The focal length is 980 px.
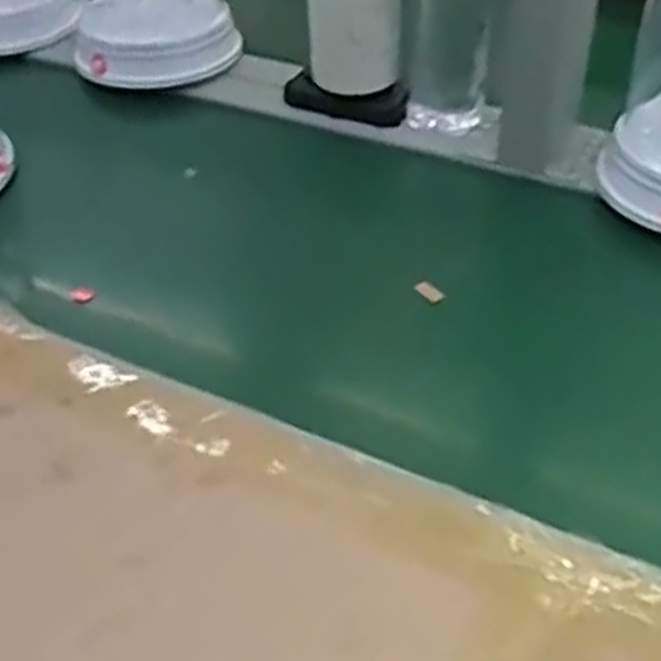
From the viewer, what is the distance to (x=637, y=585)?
50.1 cm

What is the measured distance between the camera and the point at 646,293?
32.78 inches

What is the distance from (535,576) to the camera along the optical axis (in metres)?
0.489

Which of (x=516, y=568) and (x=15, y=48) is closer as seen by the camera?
(x=516, y=568)

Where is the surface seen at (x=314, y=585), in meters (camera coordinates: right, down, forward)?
(-0.008, 0.125, 0.490)

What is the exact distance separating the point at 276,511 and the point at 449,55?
40.8 centimetres

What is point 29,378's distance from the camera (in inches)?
23.28

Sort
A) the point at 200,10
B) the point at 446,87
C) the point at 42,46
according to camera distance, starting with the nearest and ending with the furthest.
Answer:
1. the point at 446,87
2. the point at 200,10
3. the point at 42,46

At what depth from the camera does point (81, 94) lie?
0.886 m

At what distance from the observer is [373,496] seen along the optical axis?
1.692ft

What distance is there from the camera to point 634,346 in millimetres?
898

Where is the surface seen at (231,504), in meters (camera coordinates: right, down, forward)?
(-0.054, 0.094, 0.536)

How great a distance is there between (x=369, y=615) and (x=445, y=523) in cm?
6.3

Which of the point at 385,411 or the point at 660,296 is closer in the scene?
the point at 660,296

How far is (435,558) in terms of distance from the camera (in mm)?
496

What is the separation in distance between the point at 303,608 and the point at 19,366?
241 millimetres

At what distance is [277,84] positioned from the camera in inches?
34.70

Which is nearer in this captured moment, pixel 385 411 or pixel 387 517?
pixel 387 517

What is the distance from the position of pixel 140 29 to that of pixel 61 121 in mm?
109

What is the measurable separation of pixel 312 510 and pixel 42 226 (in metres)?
0.446

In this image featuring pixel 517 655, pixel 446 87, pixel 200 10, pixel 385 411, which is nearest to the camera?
pixel 517 655

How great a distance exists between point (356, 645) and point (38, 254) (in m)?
0.524

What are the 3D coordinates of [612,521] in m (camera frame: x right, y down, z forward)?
(0.285, 0.193, 1.019)
